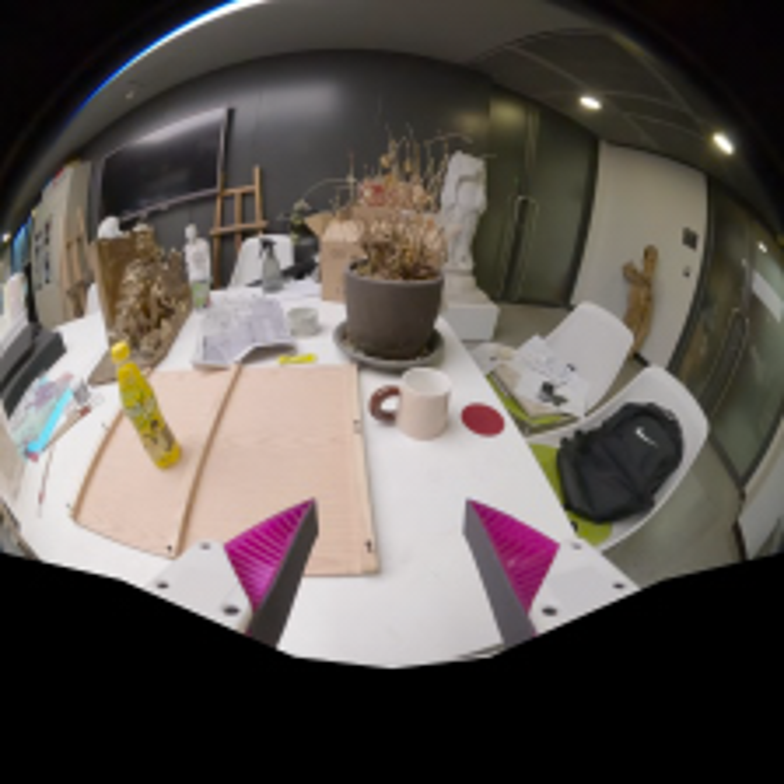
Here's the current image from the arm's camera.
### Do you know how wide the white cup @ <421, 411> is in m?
0.106

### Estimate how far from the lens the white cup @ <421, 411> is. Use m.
0.499

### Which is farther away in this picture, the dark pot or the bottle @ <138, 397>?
dark pot

